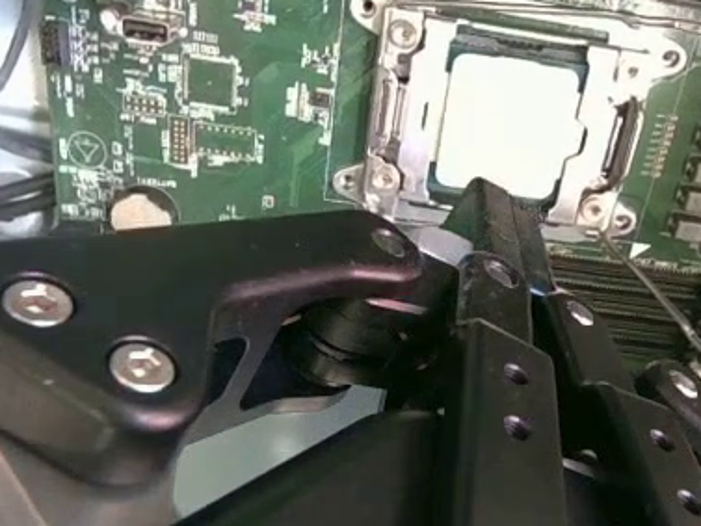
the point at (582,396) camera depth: 10 cm
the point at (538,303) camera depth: 13 cm
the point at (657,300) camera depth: 26 cm
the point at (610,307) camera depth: 26 cm
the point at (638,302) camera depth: 26 cm
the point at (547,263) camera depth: 15 cm
